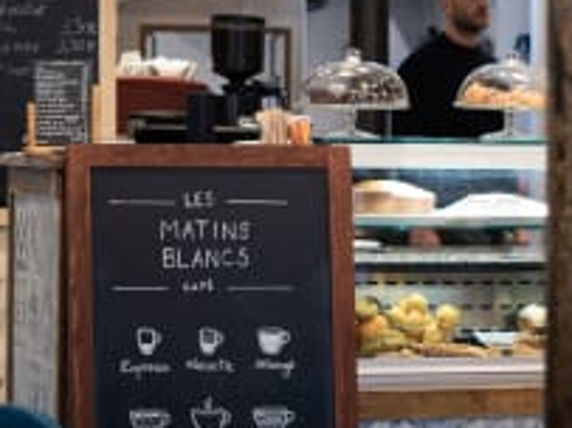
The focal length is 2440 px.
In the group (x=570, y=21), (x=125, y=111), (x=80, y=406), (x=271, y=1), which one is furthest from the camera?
(x=271, y=1)

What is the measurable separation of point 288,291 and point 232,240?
18 cm

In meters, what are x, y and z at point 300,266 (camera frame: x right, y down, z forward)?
(0.03, 0.12, 5.73)

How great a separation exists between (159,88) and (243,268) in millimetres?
2060

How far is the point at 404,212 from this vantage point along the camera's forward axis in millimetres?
6096

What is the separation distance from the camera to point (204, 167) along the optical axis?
5.74m

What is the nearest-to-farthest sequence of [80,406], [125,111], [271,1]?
[80,406]
[125,111]
[271,1]

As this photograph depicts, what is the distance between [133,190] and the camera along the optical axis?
18.6 feet

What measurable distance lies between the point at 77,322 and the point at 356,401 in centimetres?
68

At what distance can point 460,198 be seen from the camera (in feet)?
20.2

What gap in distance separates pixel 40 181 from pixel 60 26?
3205mm

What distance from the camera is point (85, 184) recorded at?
5.64 meters

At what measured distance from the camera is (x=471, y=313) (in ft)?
20.4

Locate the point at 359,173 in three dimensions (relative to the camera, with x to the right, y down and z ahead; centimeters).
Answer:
(18, -10, 613)

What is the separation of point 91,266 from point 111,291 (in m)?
0.07

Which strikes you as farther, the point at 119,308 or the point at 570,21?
the point at 119,308

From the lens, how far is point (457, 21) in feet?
27.7

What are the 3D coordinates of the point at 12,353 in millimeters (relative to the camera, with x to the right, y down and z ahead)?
(-719, 368, 6492)

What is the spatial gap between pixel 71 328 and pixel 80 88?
3.57 ft

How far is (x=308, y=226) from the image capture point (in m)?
5.75

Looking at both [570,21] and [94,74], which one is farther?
[94,74]

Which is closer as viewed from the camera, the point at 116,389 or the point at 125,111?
the point at 116,389

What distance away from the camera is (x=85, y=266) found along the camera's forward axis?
5.62 m
